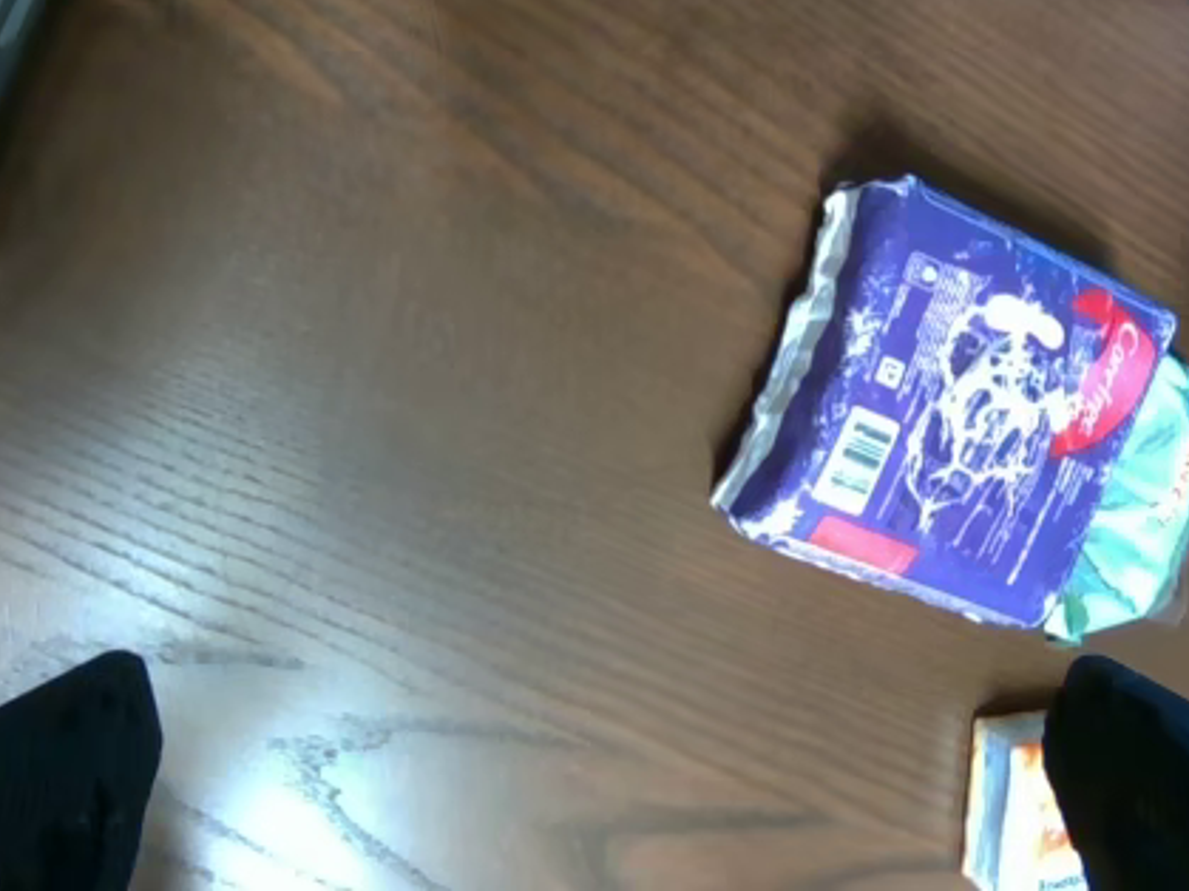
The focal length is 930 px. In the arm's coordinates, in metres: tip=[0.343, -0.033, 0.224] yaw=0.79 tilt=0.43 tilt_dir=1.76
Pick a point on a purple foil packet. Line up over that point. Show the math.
Purple foil packet: pixel (971, 350)
Going straight down, the gripper lands at: (423, 410)
Error right in the picture ≈ 0.172 m
Error up in the picture ≈ 0.024 m
Picture right, in the arm's axes = (cos(yaw), sin(yaw)) = (cos(0.79), sin(0.79)) = (0.704, 0.710)
Picture up, in the arm's axes = (-sin(yaw), cos(yaw)) = (-0.710, 0.704)
Move = error right × picture right + error up × picture up = 0.172 × (0.704, 0.710) + 0.024 × (-0.710, 0.704) = (0.104, 0.139) m
New position = tip + move = (0.343, -0.033) + (0.104, 0.139) = (0.447, 0.106) m
Length of the move = √(0.104² + 0.139²) = 0.174 m
Lined up before the move (within 0.02 m)? 0.174 ≥ 0.02, so no
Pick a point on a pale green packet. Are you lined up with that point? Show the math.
Pale green packet: pixel (1173, 466)
Going straight down, the gripper lands at: (423, 410)
Error right in the picture ≈ 0.280 m
Error up in the picture ≈ -0.024 m
Picture right, in the arm's axes = (cos(yaw), sin(yaw)) = (cos(0.79), sin(0.79)) = (0.704, 0.710)
Picture up, in the arm's axes = (-sin(yaw), cos(yaw)) = (-0.710, 0.704)
Move = error right × picture right + error up × picture up = 0.280 × (0.704, 0.710) + (-0.024) × (-0.710, 0.704) = (0.214, 0.182) m
New position = tip + move = (0.343, -0.033) + (0.214, 0.182) = (0.557, 0.149) m
Length of the move = √(0.214² + 0.182²) = 0.281 m
Lined up (within 0.02 m)? 0.281 ≥ 0.02, so no
